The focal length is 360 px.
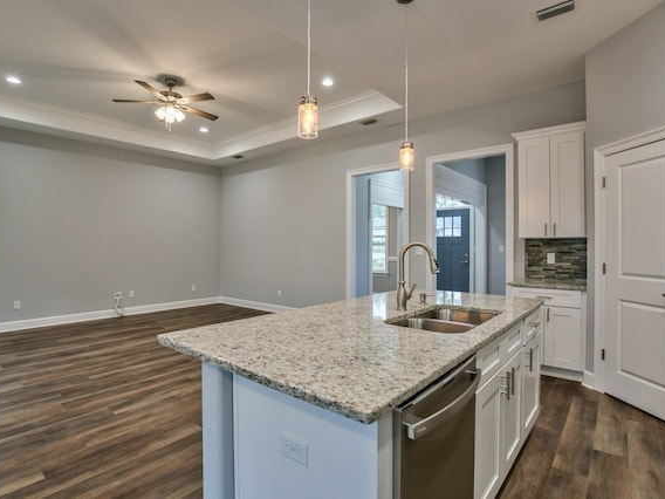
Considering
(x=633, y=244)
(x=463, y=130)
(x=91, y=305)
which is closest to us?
(x=633, y=244)

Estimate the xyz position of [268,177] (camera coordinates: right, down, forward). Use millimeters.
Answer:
(-1215, -1363, 6786)

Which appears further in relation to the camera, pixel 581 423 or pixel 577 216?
pixel 577 216

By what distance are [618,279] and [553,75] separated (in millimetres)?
2076

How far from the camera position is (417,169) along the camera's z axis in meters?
4.86

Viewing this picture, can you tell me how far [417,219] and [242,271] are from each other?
3935 mm

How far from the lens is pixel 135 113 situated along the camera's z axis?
206 inches

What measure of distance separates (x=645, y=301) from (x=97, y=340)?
5.83 m

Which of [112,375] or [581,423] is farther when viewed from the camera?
[112,375]

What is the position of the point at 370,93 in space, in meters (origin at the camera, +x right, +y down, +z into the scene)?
(0.48, -1.99, 4.60)

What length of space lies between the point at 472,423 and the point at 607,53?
3374 millimetres

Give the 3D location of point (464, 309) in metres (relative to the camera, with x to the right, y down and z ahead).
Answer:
(0.83, 0.38, 2.31)

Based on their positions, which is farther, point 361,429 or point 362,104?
point 362,104

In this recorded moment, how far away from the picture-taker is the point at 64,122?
16.9ft

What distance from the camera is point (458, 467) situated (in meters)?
1.30

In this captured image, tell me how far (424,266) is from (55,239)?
18.4 ft

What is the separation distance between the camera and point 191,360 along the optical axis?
12.8 ft

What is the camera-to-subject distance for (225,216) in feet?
25.0

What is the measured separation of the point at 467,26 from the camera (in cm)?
285

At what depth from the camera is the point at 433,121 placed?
474 centimetres

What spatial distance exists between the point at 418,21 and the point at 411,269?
118 inches

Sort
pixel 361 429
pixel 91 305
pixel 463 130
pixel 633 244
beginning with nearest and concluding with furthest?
1. pixel 361 429
2. pixel 633 244
3. pixel 463 130
4. pixel 91 305

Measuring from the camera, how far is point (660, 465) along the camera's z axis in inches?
84.7
